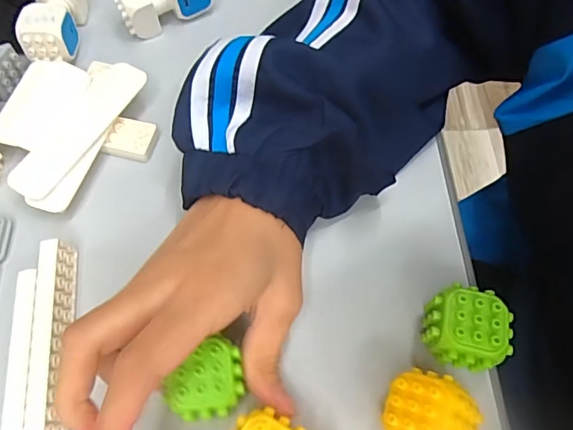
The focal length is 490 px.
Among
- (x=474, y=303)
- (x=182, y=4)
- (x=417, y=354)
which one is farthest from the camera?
(x=182, y=4)

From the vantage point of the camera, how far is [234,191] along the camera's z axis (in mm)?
240

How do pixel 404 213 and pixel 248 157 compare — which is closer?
pixel 248 157

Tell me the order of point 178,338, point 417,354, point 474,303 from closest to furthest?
point 178,338 → point 474,303 → point 417,354

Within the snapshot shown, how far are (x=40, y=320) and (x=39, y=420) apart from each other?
0.151 ft

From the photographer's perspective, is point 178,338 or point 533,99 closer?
point 178,338

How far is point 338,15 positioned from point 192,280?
0.19m

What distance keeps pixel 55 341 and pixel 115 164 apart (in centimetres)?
11.5

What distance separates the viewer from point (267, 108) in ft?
0.86

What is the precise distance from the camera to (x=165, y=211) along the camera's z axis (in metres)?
0.30

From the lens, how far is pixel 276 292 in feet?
0.76

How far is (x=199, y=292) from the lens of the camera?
0.20m

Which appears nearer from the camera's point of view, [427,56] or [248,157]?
[248,157]

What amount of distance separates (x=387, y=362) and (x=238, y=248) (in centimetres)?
10.7

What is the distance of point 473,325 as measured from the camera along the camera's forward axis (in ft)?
0.78

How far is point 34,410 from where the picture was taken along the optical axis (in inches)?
8.83

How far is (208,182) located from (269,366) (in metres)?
0.10

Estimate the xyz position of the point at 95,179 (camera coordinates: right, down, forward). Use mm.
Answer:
(-121, -22, 302)

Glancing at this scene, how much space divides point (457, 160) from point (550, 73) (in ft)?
2.76

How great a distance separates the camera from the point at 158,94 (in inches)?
12.85

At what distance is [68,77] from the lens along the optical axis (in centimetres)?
31.3

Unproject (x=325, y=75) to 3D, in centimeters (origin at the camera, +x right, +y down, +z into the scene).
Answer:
(2.1, -7.6, 26.4)

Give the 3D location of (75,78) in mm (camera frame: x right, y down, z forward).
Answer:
(-141, -91, 314)
